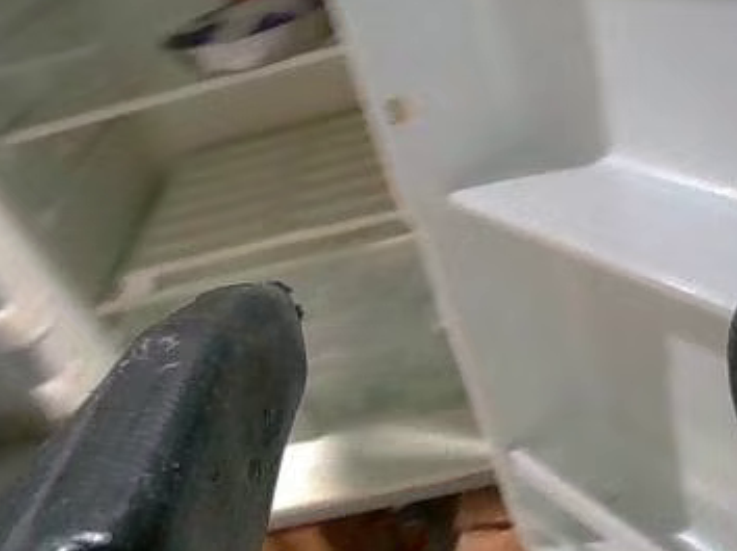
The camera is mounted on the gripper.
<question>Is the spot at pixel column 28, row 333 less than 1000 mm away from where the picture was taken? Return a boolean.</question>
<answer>True</answer>
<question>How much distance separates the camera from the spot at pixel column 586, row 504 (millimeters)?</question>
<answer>591 mm, roughly.</answer>
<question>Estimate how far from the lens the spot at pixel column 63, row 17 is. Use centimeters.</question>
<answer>Depth: 89.3 cm.</answer>
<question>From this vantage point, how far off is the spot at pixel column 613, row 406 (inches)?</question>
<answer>About 23.3 in.</answer>
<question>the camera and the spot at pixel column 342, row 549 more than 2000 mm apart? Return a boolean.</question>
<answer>False</answer>
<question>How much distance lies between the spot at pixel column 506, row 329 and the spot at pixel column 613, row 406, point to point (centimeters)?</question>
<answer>Approximately 10.1 cm.</answer>
